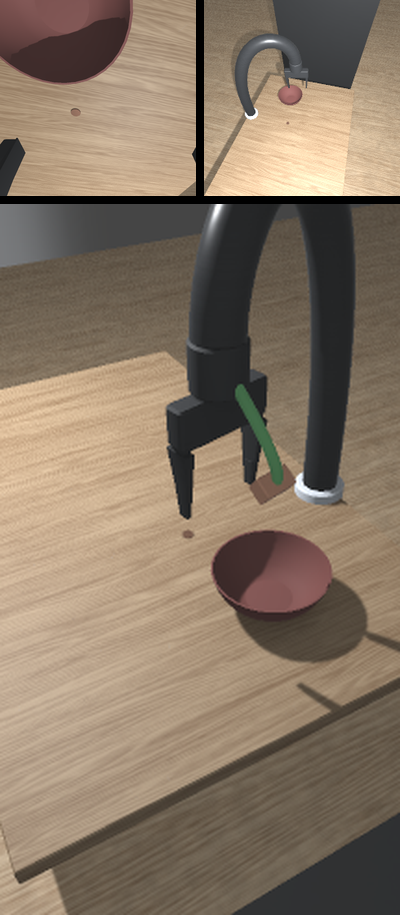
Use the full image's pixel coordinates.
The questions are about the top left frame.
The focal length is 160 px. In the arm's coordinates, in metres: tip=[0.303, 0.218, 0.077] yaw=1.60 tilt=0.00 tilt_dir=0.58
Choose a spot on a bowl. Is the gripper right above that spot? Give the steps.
Bowl: at (56, 36)
Spot straight below the gripper: (108, 47)
Error right in the image ≈ -0.079 m
Error up in the image ≈ 0.005 m
Image right, in the arm's axes = (cos(yaw), sin(yaw)) = (cos(1.60), sin(1.60)) = (-0.029, 1.000)
Image up, in the arm's axes = (-sin(yaw), cos(yaw)) = (-1.000, -0.029)
Move = error right * image right + error up * image up = -0.079 * (-0.029, 1.000) + 0.005 * (-1.000, -0.029) = (-0.003, -0.079) m
Target = tip + move = (0.303, 0.218) + (-0.003, -0.079) = (0.300, 0.139) m
Distance to move = sqrt((-0.003)^2 + (-0.079)^2) = 0.079 m
Lined up (within 0.02 m)? 0.079 >= 0.02, so no
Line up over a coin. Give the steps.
Coin: at (75, 112)
Spot straight below the gripper: (108, 47)
Error right in the image ≈ -0.070 m
Error up in the image ≈ -0.154 m
Image right, in the arm's axes = (cos(yaw), sin(yaw)) = (cos(1.60), sin(1.60)) = (-0.029, 1.000)
Image up, in the arm's axes = (-sin(yaw), cos(yaw)) = (-1.000, -0.029)
Move = error right * image right + error up * image up = -0.070 * (-0.029, 1.000) + (-0.154) * (-1.000, -0.029) = (0.156, -0.066) m
Target = tip + move = (0.303, 0.218) + (0.156, -0.066) = (0.459, 0.152) m
Distance to move = sqrt(0.156^2 + (-0.066)^2) = 0.169 m
Lined up before the move (within 0.02 m)? 0.169 >= 0.02, so no
